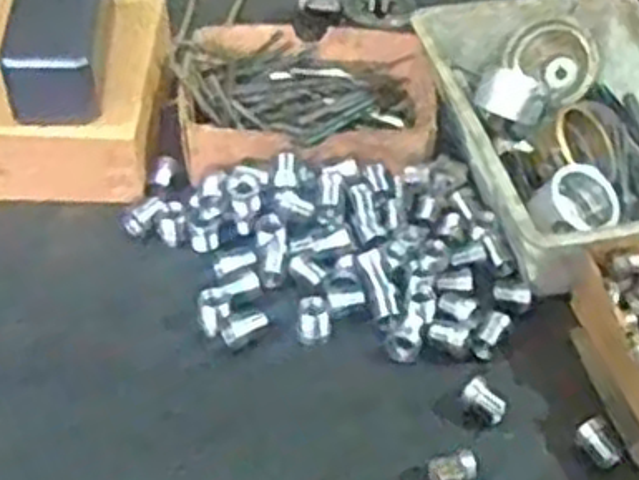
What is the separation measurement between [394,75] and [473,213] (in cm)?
14.2

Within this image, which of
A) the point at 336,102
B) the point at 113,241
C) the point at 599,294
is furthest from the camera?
the point at 336,102

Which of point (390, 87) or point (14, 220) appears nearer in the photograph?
point (14, 220)

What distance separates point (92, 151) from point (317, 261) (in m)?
0.162

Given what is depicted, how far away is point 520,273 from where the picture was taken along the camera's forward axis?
0.639 metres

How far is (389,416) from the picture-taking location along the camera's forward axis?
21.90 inches

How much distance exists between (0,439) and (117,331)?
95 millimetres

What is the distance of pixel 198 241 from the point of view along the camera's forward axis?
25.72 inches

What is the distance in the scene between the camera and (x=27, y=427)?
556mm

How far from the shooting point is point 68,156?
0.662 meters

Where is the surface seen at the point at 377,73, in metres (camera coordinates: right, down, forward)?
(0.043, -0.123, 0.754)

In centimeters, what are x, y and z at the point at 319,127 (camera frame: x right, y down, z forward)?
(0.0, -7.9, 71.8)

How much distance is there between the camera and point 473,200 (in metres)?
0.678

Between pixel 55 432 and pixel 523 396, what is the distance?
0.257m

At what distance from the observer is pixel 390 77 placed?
754 millimetres

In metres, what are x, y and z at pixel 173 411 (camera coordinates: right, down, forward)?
(-0.081, 0.095, 0.572)

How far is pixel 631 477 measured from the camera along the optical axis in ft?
1.765

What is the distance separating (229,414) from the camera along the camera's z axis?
0.570 metres

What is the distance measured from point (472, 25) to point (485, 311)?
0.801ft

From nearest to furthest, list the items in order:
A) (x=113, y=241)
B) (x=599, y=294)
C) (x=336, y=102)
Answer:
1. (x=599, y=294)
2. (x=113, y=241)
3. (x=336, y=102)

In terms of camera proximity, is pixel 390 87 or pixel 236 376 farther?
pixel 390 87

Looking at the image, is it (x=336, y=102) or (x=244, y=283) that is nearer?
(x=244, y=283)

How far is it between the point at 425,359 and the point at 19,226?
275mm
